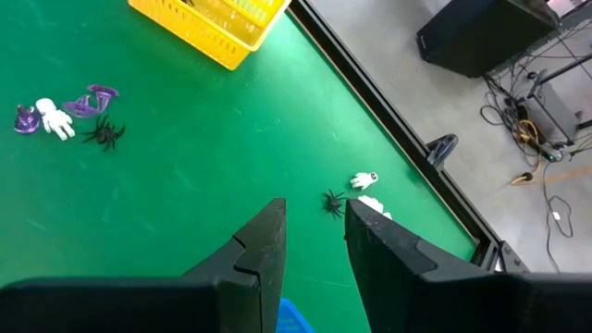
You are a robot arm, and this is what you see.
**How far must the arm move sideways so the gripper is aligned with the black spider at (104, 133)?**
The side offset from the fingertips to the black spider at (104, 133) works out to 17.4 cm left.

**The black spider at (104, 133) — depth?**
The camera is separated from the black spider at (104, 133) by 25.6 cm.

